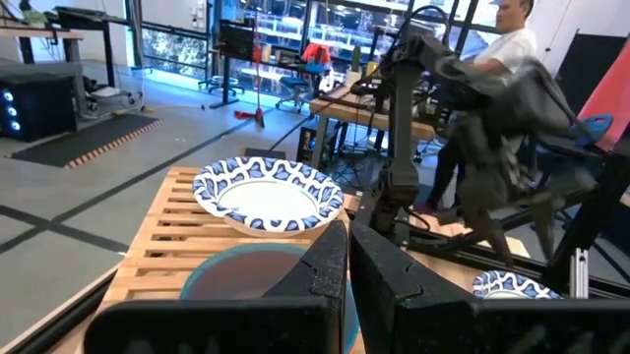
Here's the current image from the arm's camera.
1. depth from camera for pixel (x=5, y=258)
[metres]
1.459 metres
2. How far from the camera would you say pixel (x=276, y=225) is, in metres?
0.327 metres
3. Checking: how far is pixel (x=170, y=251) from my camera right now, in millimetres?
327 millimetres
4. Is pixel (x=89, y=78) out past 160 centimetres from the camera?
Yes
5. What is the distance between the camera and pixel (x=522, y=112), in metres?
0.365 metres
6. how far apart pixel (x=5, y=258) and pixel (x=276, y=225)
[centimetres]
183.0 centimetres
